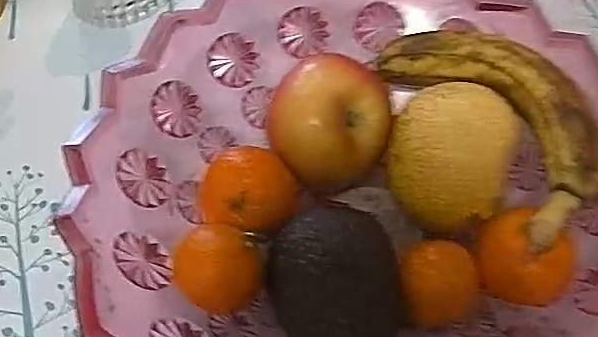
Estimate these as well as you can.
> For grasp planning: is the width of the yellow pear less than 1 in? True or false?
False
> Quick check: is the apple more than 4.7 in wide? True or false?
False
> If someone slid the avocado over to the banana, would it travel up or down in the frame?
Up
